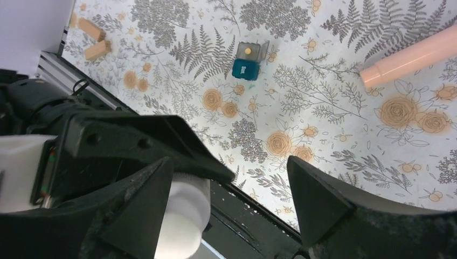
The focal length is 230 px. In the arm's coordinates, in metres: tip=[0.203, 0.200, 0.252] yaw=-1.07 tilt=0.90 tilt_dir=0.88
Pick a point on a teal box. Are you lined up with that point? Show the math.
Teal box: pixel (246, 67)
Going straight down, the gripper lands at: (297, 135)
Gap right in the picture ≈ -0.078 m
Gap up in the picture ≈ 0.110 m
Picture right, in the arm's axes = (cos(yaw), sin(yaw)) = (cos(-1.07), sin(-1.07)) = (0.480, -0.877)
Picture up, in the arm's axes = (-sin(yaw), cos(yaw)) = (0.877, 0.480)
Move = gap right * picture right + gap up * picture up = -0.078 * (0.480, -0.877) + 0.110 * (0.877, 0.480) = (0.059, 0.121) m
Goal = tip + move = (0.203, 0.200) + (0.059, 0.121) = (0.262, 0.321) m
Length of the move = sqrt(0.059^2 + 0.121^2) = 0.135 m
Lined up (within 0.02 m)? 0.135 >= 0.02, so no
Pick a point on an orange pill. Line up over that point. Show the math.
Orange pill: pixel (248, 50)
Going straight down, the gripper lands at: (297, 135)
Gap right in the picture ≈ -0.075 m
Gap up in the picture ≈ 0.137 m
Picture right, in the arm's axes = (cos(yaw), sin(yaw)) = (cos(-1.07), sin(-1.07)) = (0.480, -0.877)
Picture up, in the arm's axes = (-sin(yaw), cos(yaw)) = (0.877, 0.480)
Move = gap right * picture right + gap up * picture up = -0.075 * (0.480, -0.877) + 0.137 * (0.877, 0.480) = (0.084, 0.132) m
Goal = tip + move = (0.203, 0.200) + (0.084, 0.132) = (0.287, 0.332) m
Length of the move = sqrt(0.084^2 + 0.132^2) = 0.156 m
Already lined up (within 0.02 m)? 0.156 >= 0.02, so no
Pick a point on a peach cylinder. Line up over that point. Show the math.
Peach cylinder: pixel (415, 56)
Going straight down, the gripper lands at: (297, 135)
Gap right in the picture ≈ 0.142 m
Gap up in the picture ≈ 0.100 m
Picture right, in the arm's axes = (cos(yaw), sin(yaw)) = (cos(-1.07), sin(-1.07)) = (0.480, -0.877)
Picture up, in the arm's axes = (-sin(yaw), cos(yaw)) = (0.877, 0.480)
Move = gap right * picture right + gap up * picture up = 0.142 * (0.480, -0.877) + 0.100 * (0.877, 0.480) = (0.156, -0.077) m
Goal = tip + move = (0.203, 0.200) + (0.156, -0.077) = (0.359, 0.123) m
Length of the move = sqrt(0.156^2 + (-0.077)^2) = 0.174 m
Already lined up (within 0.02 m)? 0.174 >= 0.02, so no
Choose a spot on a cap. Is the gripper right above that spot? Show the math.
Cap: pixel (372, 77)
Going straight down, the gripper lands at: (297, 135)
Gap right in the picture ≈ 0.098 m
Gap up in the picture ≈ 0.080 m
Picture right, in the arm's axes = (cos(yaw), sin(yaw)) = (cos(-1.07), sin(-1.07)) = (0.480, -0.877)
Picture up, in the arm's axes = (-sin(yaw), cos(yaw)) = (0.877, 0.480)
Move = gap right * picture right + gap up * picture up = 0.098 * (0.480, -0.877) + 0.080 * (0.877, 0.480) = (0.117, -0.048) m
Goal = tip + move = (0.203, 0.200) + (0.117, -0.048) = (0.320, 0.152) m
Length of the move = sqrt(0.117^2 + (-0.048)^2) = 0.126 m
Lined up (within 0.02 m)? 0.126 >= 0.02, so no
